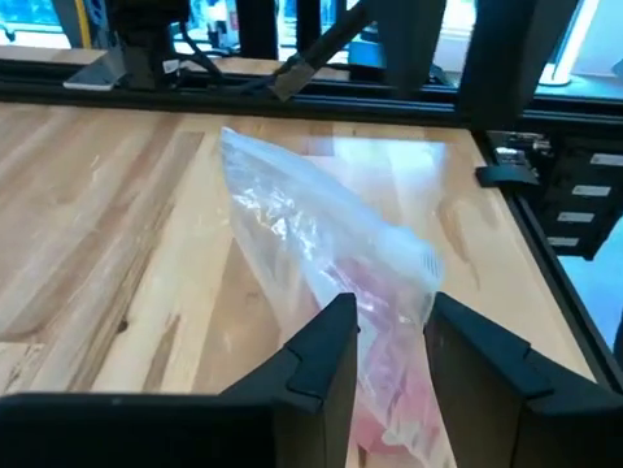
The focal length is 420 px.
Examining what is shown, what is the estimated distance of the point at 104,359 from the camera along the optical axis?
241 mm

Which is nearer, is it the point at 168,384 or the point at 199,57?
the point at 168,384

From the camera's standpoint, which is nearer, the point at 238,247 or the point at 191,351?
the point at 191,351

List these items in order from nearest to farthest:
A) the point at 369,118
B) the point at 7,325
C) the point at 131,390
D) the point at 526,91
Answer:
the point at 526,91
the point at 131,390
the point at 7,325
the point at 369,118

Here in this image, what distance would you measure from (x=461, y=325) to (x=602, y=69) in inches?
135.32

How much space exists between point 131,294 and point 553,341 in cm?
26.9

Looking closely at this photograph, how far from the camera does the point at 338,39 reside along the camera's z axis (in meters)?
0.42

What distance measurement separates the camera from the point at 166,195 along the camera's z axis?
360 mm

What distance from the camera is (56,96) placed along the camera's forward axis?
0.48 m

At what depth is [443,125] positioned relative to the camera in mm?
469

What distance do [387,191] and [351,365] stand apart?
0.30m

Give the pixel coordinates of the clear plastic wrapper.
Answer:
(309, 228)

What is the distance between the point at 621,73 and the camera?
165.3 cm

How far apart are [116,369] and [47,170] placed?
233 mm

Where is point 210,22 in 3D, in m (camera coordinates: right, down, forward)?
(-0.669, -1.412, 2.861)

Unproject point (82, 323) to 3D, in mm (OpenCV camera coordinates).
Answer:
(-137, 53, 259)

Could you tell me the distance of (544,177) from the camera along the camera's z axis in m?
0.49

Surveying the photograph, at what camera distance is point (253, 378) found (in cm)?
6.3
